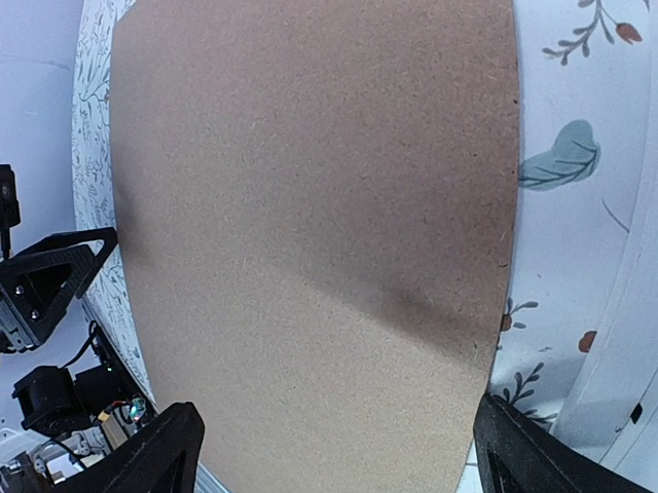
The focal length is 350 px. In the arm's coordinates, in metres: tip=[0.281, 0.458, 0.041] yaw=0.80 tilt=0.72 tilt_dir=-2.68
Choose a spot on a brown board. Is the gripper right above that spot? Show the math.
Brown board: pixel (316, 159)
Spot straight below the gripper: (389, 378)
Gap right in the picture ≈ -0.029 m
Gap up in the picture ≈ 0.075 m
Picture right, in the arm's axes = (cos(yaw), sin(yaw)) = (cos(0.80), sin(0.80)) = (0.697, 0.717)
Picture up, in the arm's axes = (-sin(yaw), cos(yaw)) = (-0.717, 0.697)
Move = gap right × picture right + gap up × picture up = -0.029 × (0.697, 0.717) + 0.075 × (-0.717, 0.697) = (-0.074, 0.031) m
New position = tip + move = (0.281, 0.458) + (-0.074, 0.031) = (0.207, 0.489) m
Length of the move = √((-0.074)² + 0.031²) = 0.080 m
Lined up (within 0.02 m)? 0.080 ≥ 0.02, so no
